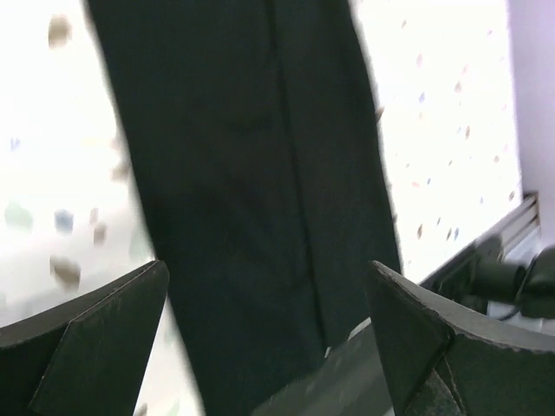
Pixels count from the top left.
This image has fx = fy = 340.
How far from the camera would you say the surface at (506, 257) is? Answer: 57.6 cm.
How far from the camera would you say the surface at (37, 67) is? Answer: 18.3 cm.
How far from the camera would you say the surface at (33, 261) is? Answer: 18.5 cm.
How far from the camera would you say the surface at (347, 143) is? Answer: 32.6 cm.
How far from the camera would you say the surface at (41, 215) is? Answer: 18.7 cm.
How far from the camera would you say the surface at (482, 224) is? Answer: 52.6 cm.
